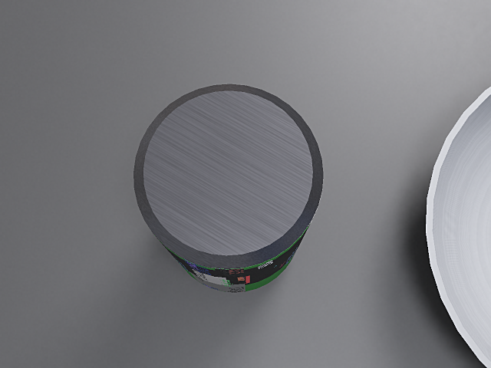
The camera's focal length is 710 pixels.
Prompt: Distance of the can located at (229, 184) from the lens? (in centimetres) A rough figure will do. Just the number.
Response: 24

Prompt: Give me the depth of pixel (232, 295). (in centimetres) A rough figure will do. Just the number.
Response: 35

Prompt: Of pixel (207, 147) and pixel (405, 27), which is a longer way from the camera?
Response: pixel (405, 27)

